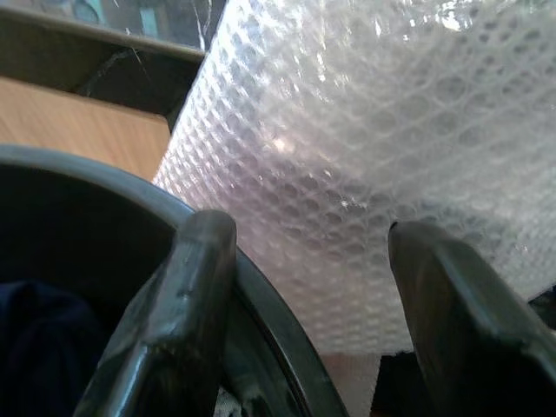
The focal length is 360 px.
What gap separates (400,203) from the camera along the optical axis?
0.131m

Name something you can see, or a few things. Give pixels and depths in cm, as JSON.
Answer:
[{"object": "bubble wrap", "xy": [365, 156], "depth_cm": 12.2}]

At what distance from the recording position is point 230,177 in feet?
0.516

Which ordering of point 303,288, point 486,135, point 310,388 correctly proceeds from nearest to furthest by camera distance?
point 310,388 < point 486,135 < point 303,288

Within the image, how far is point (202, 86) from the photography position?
0.165m

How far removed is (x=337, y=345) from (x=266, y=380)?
9.2 centimetres

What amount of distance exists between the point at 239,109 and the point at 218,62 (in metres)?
0.025

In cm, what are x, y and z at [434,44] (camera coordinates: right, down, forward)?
(4.2, -4.5, 9.7)

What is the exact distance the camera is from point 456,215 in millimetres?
136

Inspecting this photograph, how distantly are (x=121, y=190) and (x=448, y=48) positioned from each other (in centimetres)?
12.2

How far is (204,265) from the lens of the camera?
7.2cm

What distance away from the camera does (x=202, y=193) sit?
17.7 cm

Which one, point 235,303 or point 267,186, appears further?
point 267,186

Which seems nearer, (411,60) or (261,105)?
(411,60)

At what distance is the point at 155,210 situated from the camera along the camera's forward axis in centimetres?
13.1

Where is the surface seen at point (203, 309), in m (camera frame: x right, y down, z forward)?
(-0.015, 0.019, 0.066)

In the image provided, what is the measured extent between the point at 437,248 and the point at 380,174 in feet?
0.180

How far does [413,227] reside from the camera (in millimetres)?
92
